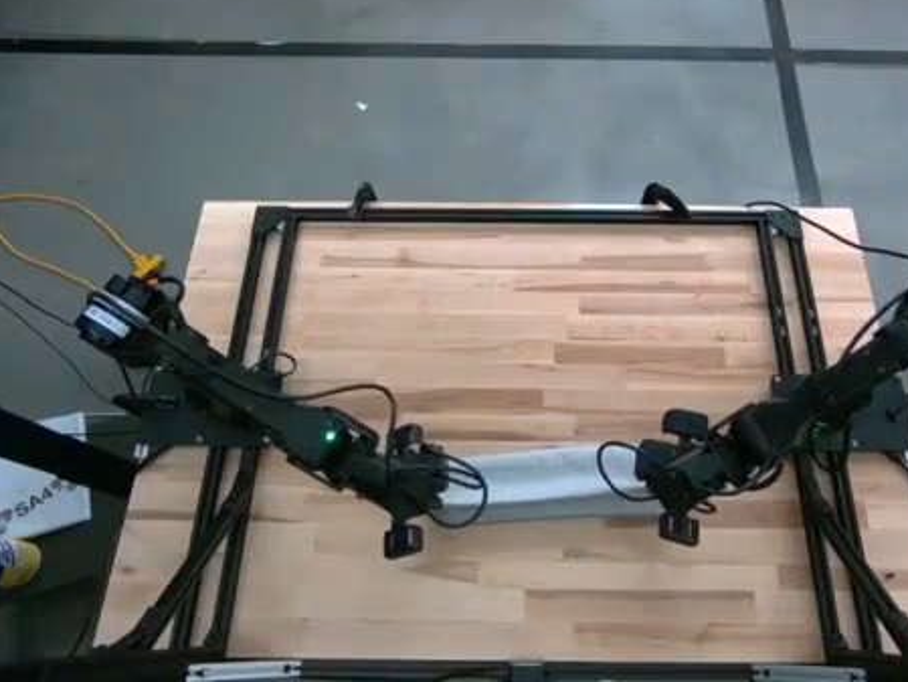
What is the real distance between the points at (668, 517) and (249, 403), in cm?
54.5
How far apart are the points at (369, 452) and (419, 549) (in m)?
0.150
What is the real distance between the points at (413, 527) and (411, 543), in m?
0.021
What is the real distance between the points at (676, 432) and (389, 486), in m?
0.417
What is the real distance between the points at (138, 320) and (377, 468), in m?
0.301
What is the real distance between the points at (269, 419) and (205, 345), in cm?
10.8
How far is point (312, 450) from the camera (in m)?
0.740
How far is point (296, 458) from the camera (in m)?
0.735
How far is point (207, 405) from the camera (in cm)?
88.1
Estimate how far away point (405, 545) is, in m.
0.811
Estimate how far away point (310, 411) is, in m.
0.742
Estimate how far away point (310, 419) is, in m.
0.741
